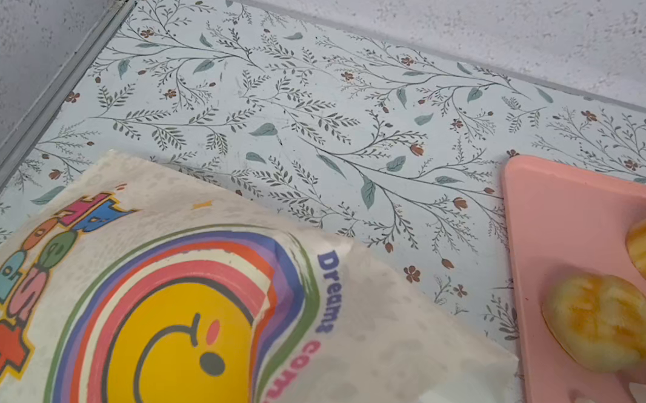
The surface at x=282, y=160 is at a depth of 43.7 centimeters.
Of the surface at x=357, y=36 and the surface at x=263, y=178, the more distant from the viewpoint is the surface at x=357, y=36.
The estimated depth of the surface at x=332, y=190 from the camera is 43.1 centimeters.
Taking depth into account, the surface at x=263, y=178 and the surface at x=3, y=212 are 24.4 centimeters apart.
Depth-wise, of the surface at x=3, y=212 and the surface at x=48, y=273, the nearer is the surface at x=48, y=273.
